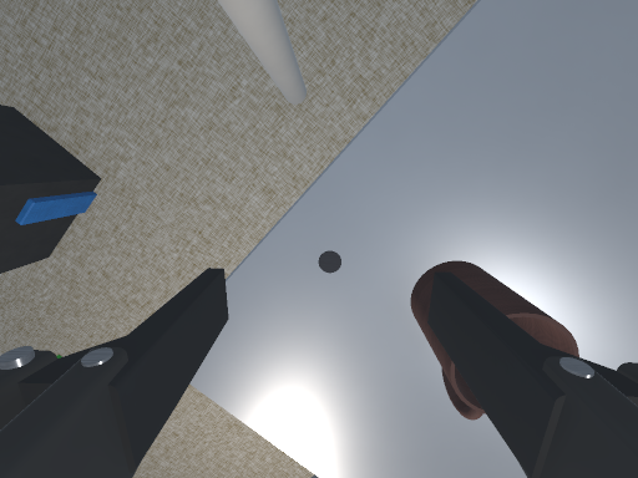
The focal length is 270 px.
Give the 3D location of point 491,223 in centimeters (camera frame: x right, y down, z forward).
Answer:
(17.2, -1.6, 27.4)

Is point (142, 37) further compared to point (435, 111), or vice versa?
point (142, 37)

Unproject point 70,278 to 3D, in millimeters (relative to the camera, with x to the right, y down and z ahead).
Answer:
(-1227, 194, 1355)

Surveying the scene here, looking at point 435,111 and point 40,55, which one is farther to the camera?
point 40,55

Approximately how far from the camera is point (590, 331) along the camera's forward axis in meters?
0.30

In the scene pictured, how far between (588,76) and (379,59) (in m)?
0.98

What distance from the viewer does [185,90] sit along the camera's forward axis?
110.6 cm

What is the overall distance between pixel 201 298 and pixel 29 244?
1.58 metres

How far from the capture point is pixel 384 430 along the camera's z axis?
1.144 ft

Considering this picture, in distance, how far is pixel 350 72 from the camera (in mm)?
1065

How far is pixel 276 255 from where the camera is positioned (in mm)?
292

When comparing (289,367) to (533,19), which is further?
(289,367)

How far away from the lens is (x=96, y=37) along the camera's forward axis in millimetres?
1069

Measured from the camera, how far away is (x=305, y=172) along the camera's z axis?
117.3 centimetres

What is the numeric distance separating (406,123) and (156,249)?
1.35 metres

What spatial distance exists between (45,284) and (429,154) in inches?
73.51

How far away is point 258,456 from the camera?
161.8 centimetres

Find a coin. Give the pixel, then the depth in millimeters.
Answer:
(329, 262), 289 millimeters
